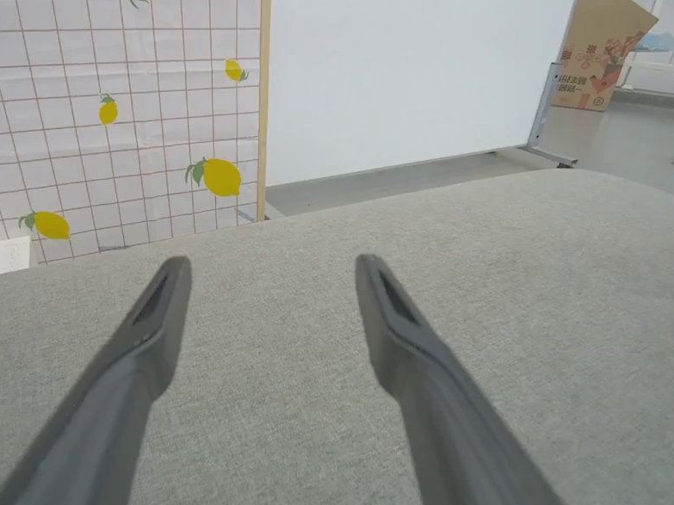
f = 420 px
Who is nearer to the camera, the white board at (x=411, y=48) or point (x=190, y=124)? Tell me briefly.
Point (x=190, y=124), by the look of it.
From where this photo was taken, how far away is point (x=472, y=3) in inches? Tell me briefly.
Estimated at 44.6in.
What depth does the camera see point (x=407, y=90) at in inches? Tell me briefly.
45.5in from the camera.
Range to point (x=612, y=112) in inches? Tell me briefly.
It's about 92.4in away.
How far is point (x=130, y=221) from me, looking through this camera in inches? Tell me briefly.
Maybe 28.4in.
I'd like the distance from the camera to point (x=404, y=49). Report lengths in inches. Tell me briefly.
Looks like 42.5in.
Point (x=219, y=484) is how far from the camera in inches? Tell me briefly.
The depth is 6.3in.
